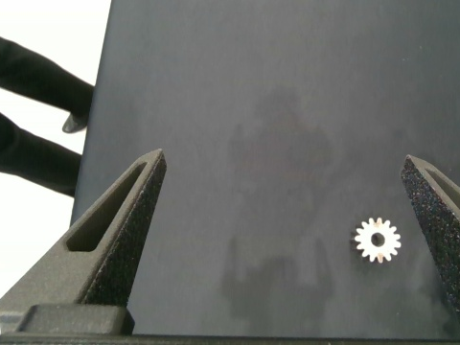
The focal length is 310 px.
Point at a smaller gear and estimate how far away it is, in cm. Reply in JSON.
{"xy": [376, 239], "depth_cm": 38.9}
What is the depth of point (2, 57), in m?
0.79
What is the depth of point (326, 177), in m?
0.41
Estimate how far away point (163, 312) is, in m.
0.38
